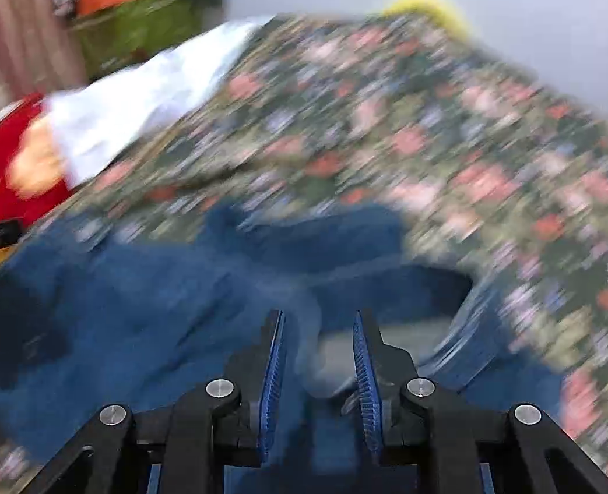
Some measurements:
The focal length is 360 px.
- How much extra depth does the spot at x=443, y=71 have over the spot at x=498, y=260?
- 0.208 m
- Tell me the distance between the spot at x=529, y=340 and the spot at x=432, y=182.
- 0.179 m
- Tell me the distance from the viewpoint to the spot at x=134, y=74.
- 0.544 m
